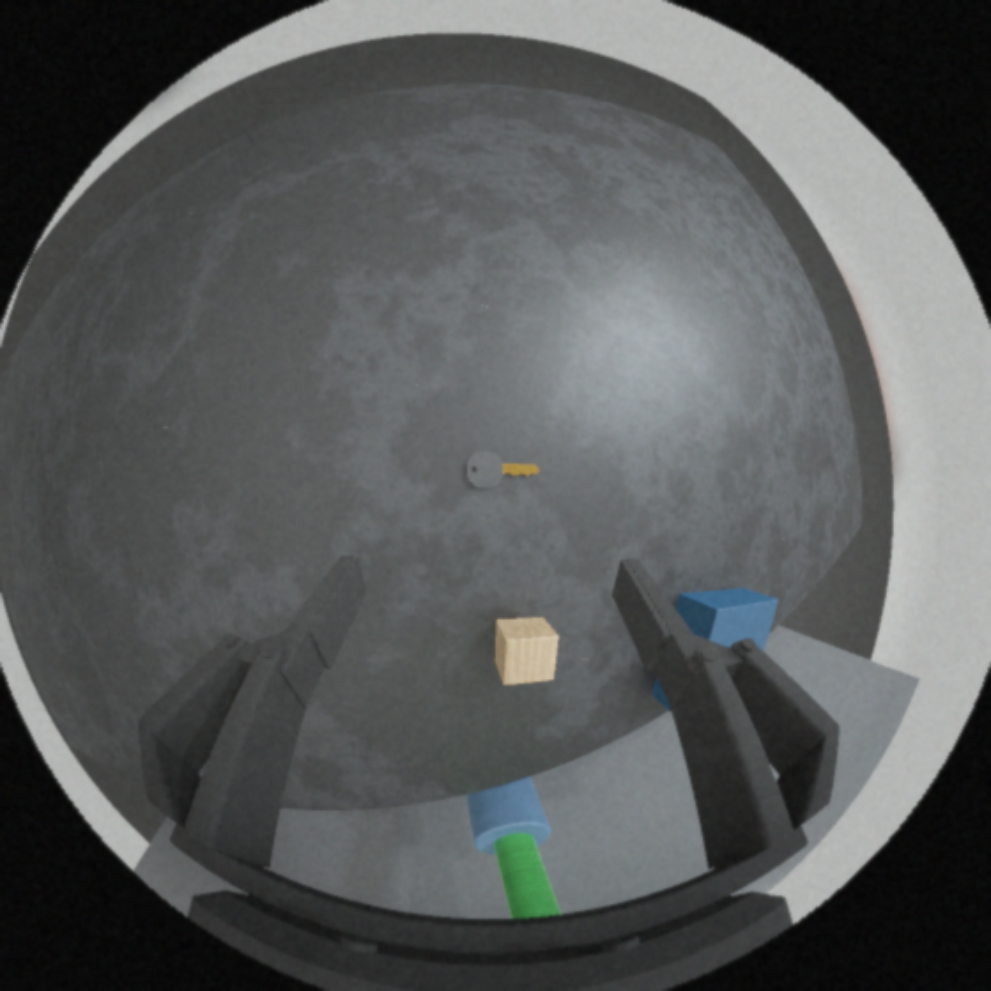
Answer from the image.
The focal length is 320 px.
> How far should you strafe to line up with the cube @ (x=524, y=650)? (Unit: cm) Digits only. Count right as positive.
2
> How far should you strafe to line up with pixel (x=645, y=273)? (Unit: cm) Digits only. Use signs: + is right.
15
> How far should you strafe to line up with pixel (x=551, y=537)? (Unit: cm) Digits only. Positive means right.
4
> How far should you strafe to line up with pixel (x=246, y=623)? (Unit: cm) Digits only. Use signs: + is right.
-19
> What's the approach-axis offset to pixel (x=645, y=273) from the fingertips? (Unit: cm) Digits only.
21
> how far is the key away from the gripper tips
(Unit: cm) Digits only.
11
